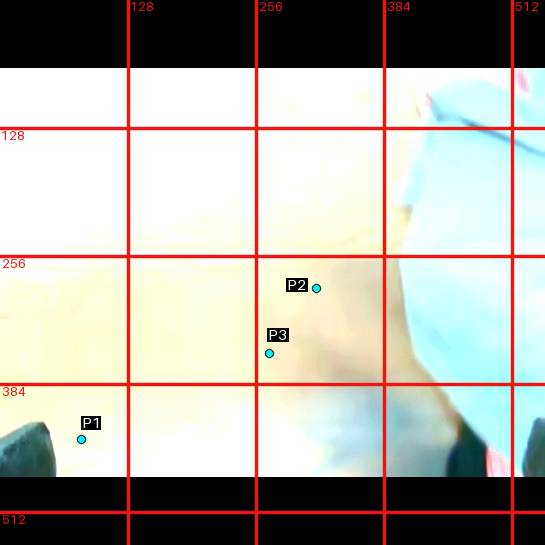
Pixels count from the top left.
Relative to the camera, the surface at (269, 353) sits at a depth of 394 millimeters.
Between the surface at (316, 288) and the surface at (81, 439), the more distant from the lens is the surface at (316, 288).
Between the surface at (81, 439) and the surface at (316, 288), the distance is 226 millimeters.
